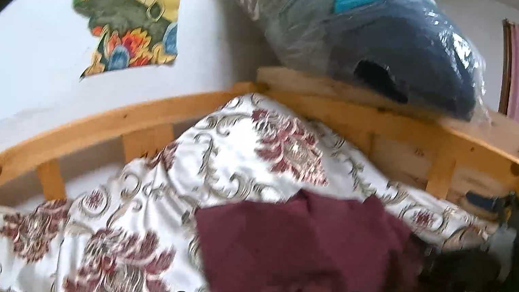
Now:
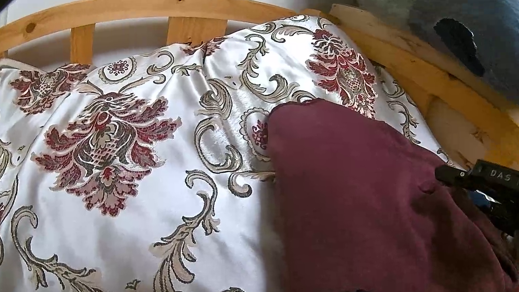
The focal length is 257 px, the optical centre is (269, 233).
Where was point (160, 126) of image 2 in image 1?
[160, 259]
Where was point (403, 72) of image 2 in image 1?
[337, 121]
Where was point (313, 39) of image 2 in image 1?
[253, 123]
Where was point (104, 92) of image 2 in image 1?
[94, 230]
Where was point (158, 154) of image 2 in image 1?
[168, 281]
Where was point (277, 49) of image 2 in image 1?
[225, 145]
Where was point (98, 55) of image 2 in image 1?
[68, 184]
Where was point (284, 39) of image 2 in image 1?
[228, 131]
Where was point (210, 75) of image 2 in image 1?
[179, 191]
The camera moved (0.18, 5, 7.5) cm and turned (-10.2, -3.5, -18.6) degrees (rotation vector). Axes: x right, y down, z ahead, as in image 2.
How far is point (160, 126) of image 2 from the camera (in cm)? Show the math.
In image 1: (160, 259)
Lens distortion: too large to triangulate
Depth ≈ 24.9 cm
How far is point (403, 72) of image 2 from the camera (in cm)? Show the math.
In image 1: (337, 121)
Lens distortion: too large to triangulate
Depth ≈ 38.6 cm
